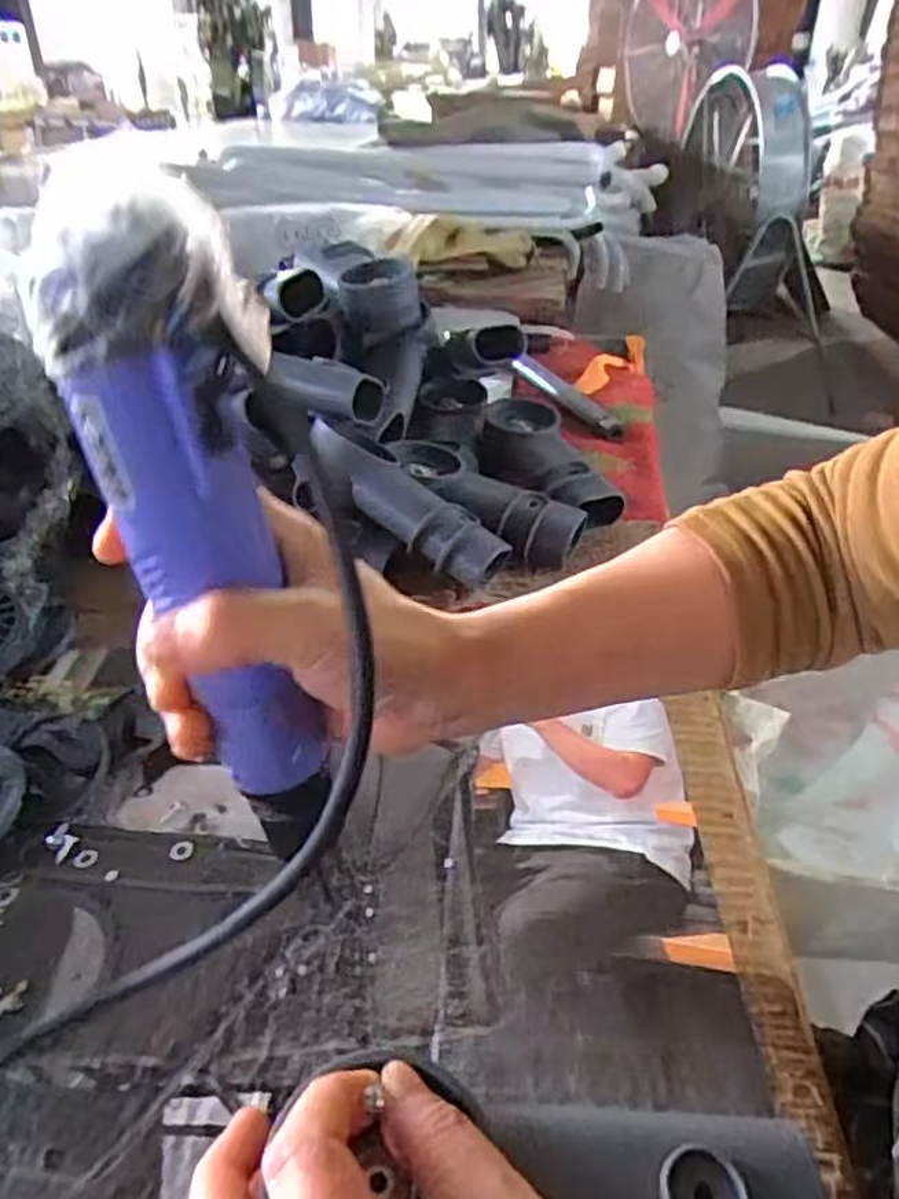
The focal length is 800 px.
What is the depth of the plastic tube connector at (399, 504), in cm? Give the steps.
Edge pixels: (311, 429), (498, 571)
Physical span: about 15.9 cm
Apparent span = sqrt((498 - 311)^2 + (571 - 429)^2) = 235 px
Depth = focal length * physical span / apparent span = 800 * 15.9 / 235 = 54.1 cm
